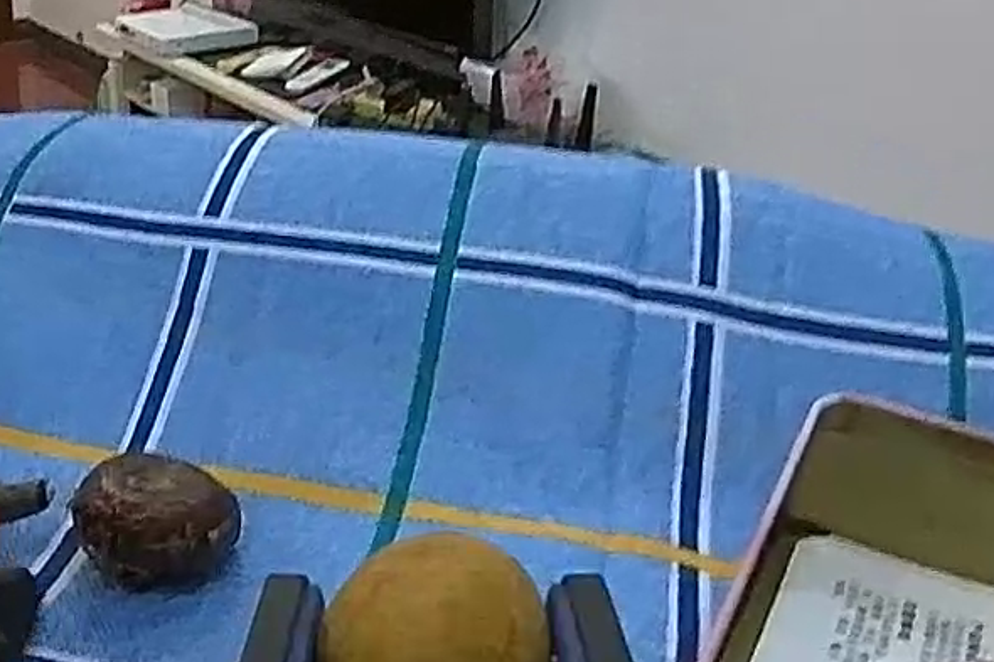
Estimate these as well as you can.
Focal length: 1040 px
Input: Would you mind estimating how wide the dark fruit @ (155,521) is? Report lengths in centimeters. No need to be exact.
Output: Side to side, the width of the dark fruit @ (155,521) is about 4 centimeters.
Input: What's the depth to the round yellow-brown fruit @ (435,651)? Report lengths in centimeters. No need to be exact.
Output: Along the camera's viewing axis, the round yellow-brown fruit @ (435,651) is 10 centimeters out.
